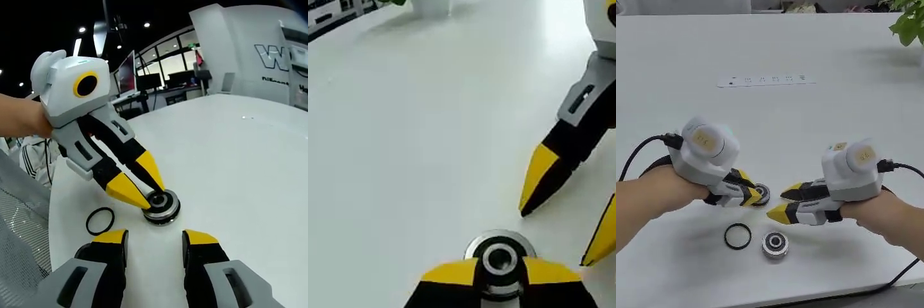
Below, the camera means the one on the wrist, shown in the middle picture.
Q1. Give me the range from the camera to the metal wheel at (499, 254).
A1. 127 mm

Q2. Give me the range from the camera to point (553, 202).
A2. 166 mm

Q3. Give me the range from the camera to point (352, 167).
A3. 223 mm

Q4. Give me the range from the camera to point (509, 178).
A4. 188 mm

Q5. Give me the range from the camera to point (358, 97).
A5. 326 mm

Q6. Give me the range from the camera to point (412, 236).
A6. 164 mm

